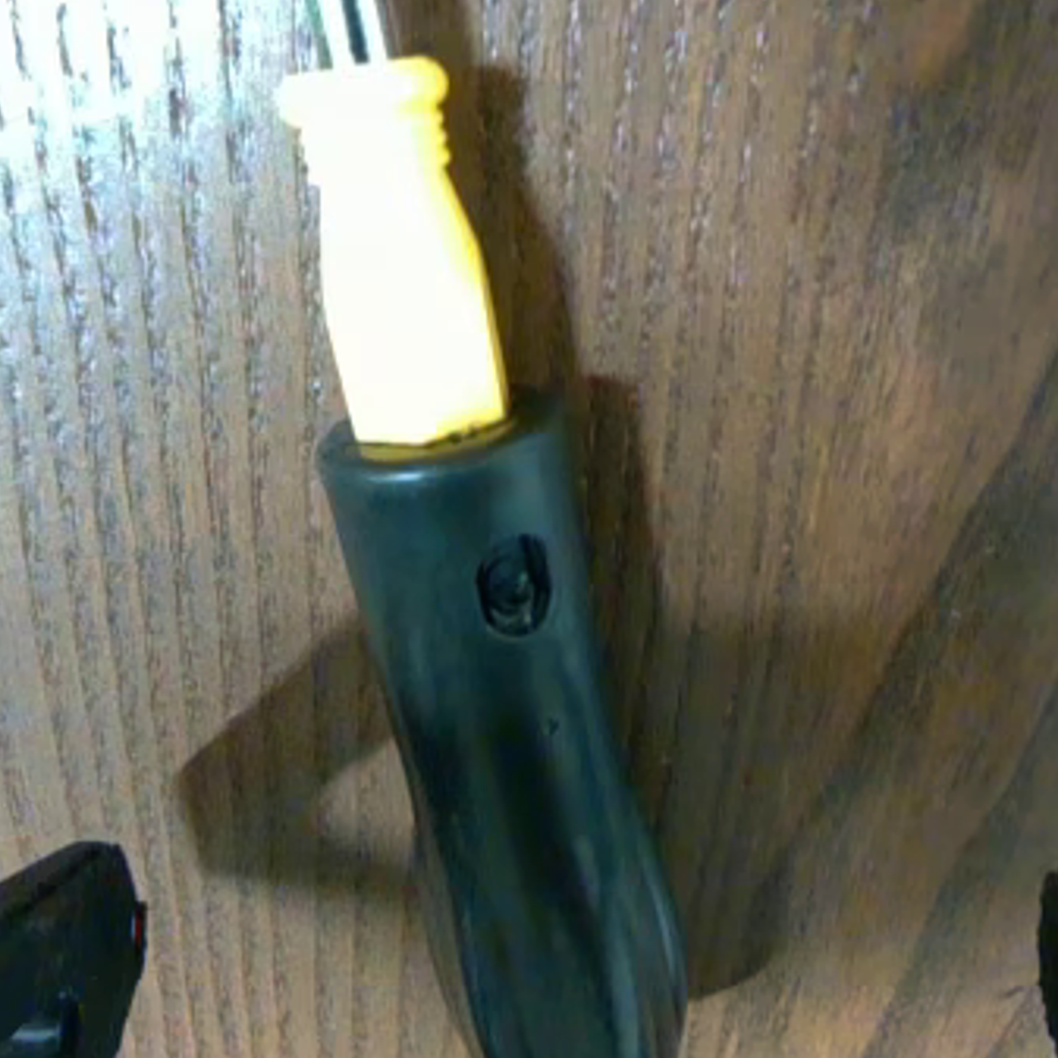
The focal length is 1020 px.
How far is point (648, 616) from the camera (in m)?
0.094
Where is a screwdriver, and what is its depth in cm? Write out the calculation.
Location: (444, 466)
Opposite edges: (351, 575), (577, 524)
Span in the image = √((577 - 351)² + (575 - 524)²) = 232 px
Actual span ≈ 1.7 cm
Distance from the camera = focal length · actual span / span in the image = 1020 · 1.7 / 232 = 7.5 cm
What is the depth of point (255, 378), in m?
0.083
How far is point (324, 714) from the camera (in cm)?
9.8
